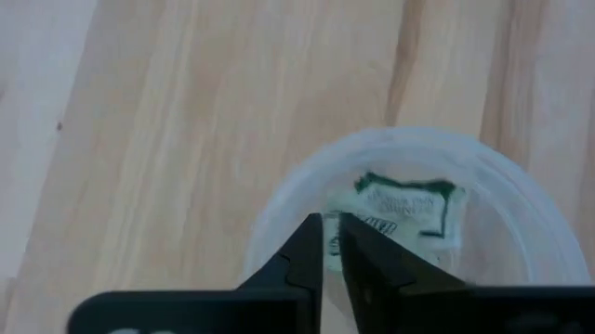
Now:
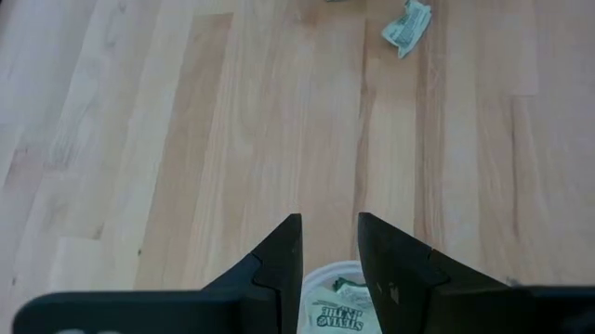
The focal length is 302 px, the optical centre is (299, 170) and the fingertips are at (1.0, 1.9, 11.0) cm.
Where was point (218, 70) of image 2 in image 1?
out of view
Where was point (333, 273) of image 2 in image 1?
[357, 161]
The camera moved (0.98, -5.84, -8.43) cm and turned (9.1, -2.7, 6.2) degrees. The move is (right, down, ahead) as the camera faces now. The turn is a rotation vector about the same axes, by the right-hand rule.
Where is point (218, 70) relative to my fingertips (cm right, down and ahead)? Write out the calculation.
Match in image 1: out of view, so can't triangulate
Depth ≈ 30.7 cm
Right of the camera ≈ -8.4 cm
Down from the camera ≈ -10.2 cm
From the fingertips = (right, down, depth) - fingertips = (-8.4, -10.2, 30.7) - (1.0, 1.9, 11.0) = (-9.4, -12.1, 19.7) cm
Between the fingers? no
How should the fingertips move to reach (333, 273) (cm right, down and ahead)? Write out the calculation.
Match in image 1: (357, 161)
Lens distortion: small
Corrected for the turn = (357, 161) rotated by (-9.1, 2.7, -6.2) degrees = (374, 202)
Shift in y = 202 - 273 = -71 px
Pixels from centre = 202 - 170 = 32 px
Depth = (focal length * move down - pixels from centre * move ahead) / shift = (302 * (-5.84) - 32 * (-8.43)) / (-71) = (-1763.68 - (-269.76)) / (-71) = -1493.92 / (-71) = 21.0 cm
Right of the camera = (x - centre x) * depth / focal length = (333 - 299) * 21.0 / 302 = 2.4 cm
Down from the camera = (y - centre y) * depth / focal length = (273 - 170) * 21.0 / 302 = 7.2 cm
From the fingertips = (right, down, depth) - fingertips = (2.4, 7.2, 21.0) - (1.0, 1.9, 11.0) = (1.4, 5.3, 10.0) cm
Between the fingers? no
